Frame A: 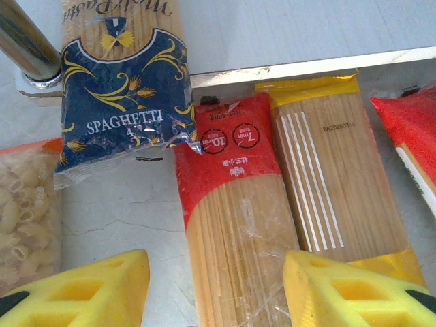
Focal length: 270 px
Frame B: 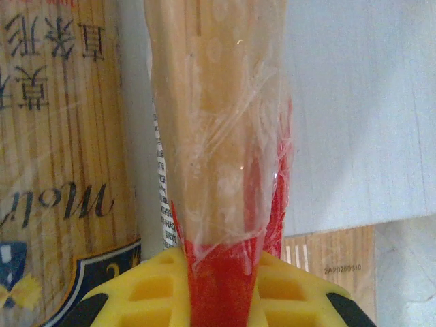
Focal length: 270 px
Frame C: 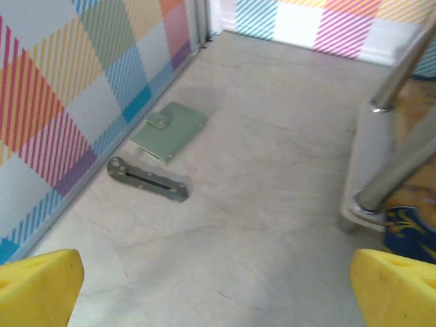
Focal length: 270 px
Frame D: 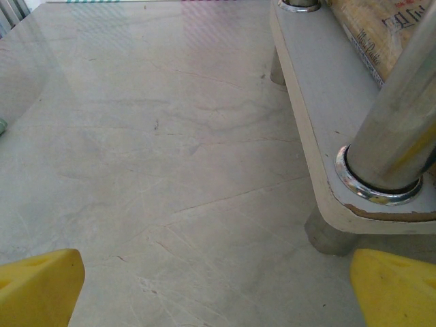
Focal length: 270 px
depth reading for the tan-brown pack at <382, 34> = 0.131 metres
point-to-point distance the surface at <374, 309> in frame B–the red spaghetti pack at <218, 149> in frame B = 0.228 metres
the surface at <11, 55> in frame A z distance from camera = 0.147 metres
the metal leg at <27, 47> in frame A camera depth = 0.148 metres
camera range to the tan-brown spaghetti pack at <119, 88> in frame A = 0.143 metres
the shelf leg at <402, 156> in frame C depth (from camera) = 0.208 metres
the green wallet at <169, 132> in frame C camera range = 0.417 metres
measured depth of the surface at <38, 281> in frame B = 0.086 metres
